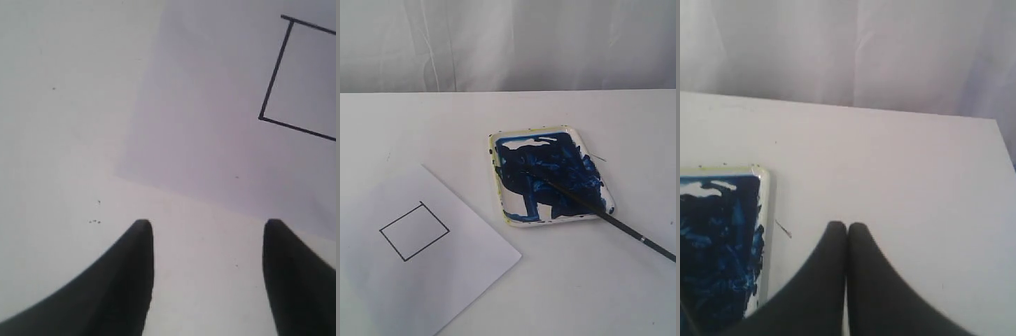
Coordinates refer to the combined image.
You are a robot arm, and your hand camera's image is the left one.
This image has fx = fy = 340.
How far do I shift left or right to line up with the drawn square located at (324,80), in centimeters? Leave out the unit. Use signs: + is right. 9.3
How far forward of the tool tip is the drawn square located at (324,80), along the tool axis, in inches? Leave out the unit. 6.9
